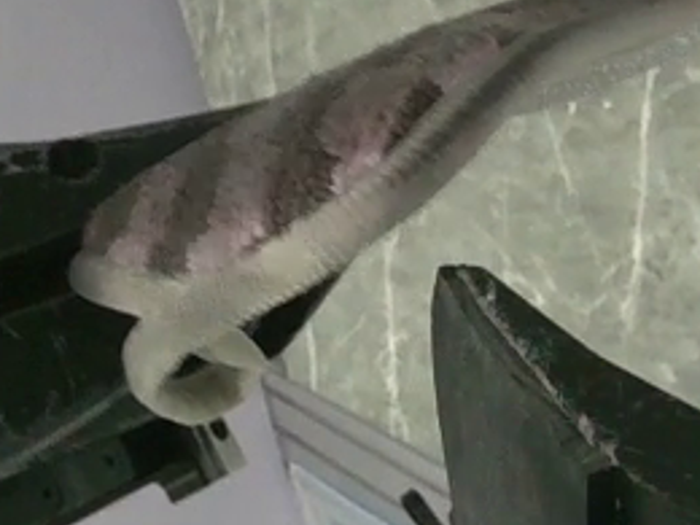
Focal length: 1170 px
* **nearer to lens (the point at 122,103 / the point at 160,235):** point at 160,235
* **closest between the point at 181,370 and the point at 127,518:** point at 181,370
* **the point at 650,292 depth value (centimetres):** 41.9
